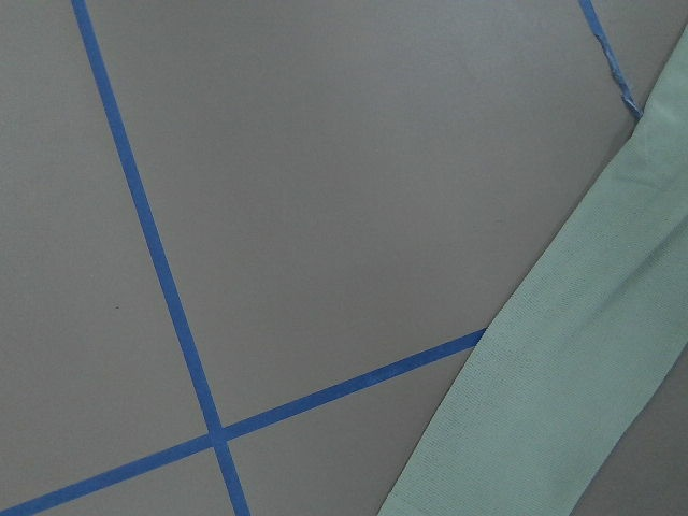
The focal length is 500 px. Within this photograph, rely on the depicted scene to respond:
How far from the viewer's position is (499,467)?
0.372 meters

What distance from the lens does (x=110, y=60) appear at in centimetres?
39.0

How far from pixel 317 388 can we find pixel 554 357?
18.3 centimetres

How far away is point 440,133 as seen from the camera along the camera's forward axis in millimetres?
403

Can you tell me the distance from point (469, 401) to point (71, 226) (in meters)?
0.325

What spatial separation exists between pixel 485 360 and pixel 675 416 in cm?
15.8

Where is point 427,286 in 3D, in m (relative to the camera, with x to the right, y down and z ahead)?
(0.064, 0.020, 0.387)

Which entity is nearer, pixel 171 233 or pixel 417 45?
pixel 171 233

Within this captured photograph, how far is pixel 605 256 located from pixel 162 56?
0.385 metres

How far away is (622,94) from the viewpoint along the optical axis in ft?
1.378

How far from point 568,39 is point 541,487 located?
363 millimetres

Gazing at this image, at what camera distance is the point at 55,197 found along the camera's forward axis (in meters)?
0.374

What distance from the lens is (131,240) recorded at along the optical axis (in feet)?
1.229

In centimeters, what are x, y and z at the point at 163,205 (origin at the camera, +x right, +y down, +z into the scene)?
(-13.7, -4.2, 38.0)

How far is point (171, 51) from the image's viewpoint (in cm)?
39.5

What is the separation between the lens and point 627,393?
0.385 metres

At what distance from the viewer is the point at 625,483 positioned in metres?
0.379

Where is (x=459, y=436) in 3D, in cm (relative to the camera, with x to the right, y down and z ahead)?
(8.6, 13.1, 37.3)

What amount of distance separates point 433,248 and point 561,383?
0.464 feet

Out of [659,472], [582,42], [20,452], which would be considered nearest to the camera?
[20,452]

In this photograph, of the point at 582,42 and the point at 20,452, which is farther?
the point at 582,42

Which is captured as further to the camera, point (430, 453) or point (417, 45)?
point (417, 45)

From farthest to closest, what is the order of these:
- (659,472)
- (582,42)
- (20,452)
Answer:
1. (582,42)
2. (659,472)
3. (20,452)
